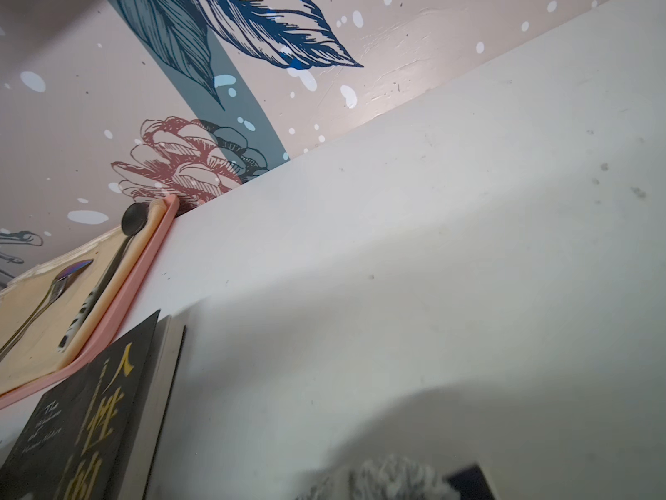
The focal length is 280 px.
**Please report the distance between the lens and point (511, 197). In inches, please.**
approx. 6.4 inches

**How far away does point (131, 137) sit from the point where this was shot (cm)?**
approx. 40.5 centimetres

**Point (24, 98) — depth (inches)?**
approx. 14.7 inches

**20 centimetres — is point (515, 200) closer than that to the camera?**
yes

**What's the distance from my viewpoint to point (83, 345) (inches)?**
approx. 11.6 inches

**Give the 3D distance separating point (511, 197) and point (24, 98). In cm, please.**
approx. 54.8 centimetres

